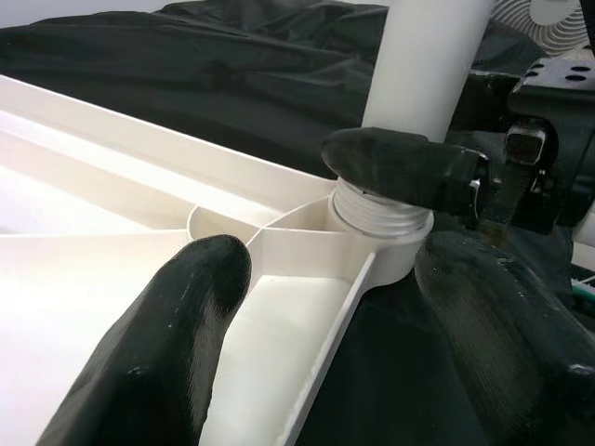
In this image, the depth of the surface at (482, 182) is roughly 13.5cm.
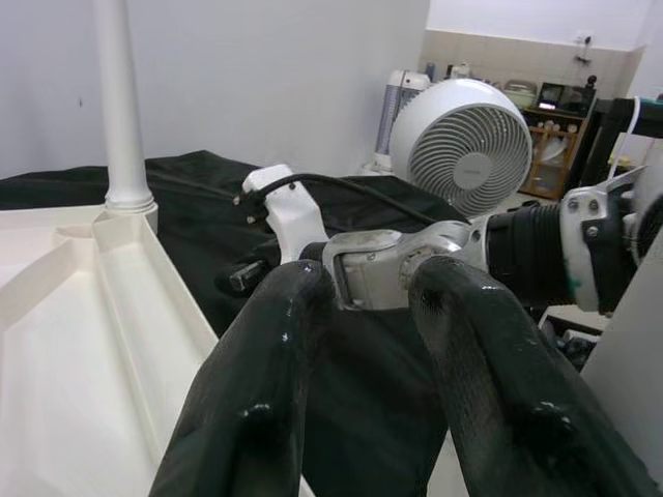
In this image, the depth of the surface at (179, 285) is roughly 31.5cm.
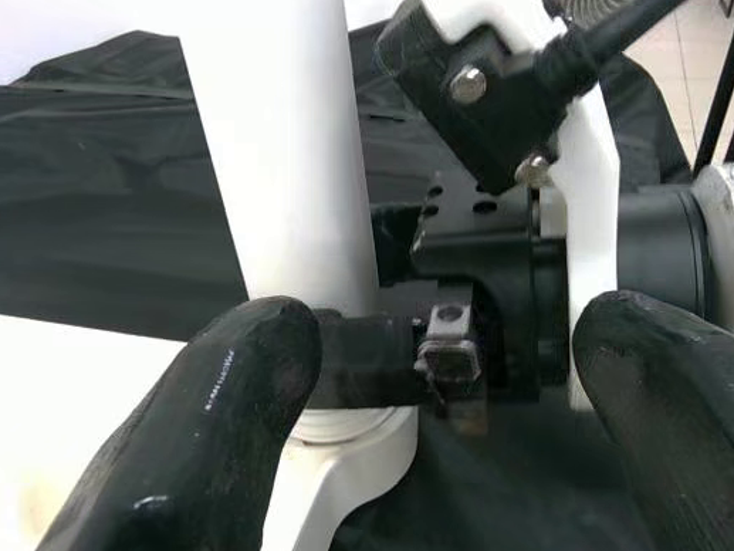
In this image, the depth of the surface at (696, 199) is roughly 13.2cm.
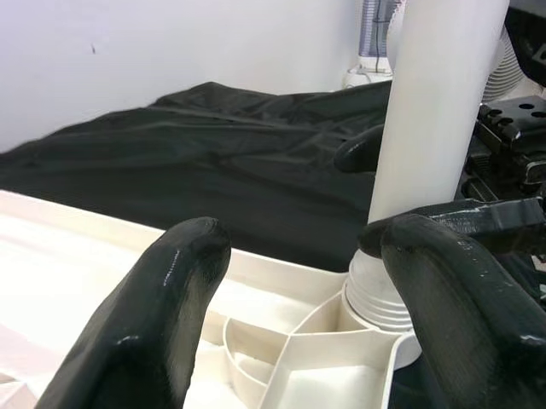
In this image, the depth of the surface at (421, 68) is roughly 13.1cm.
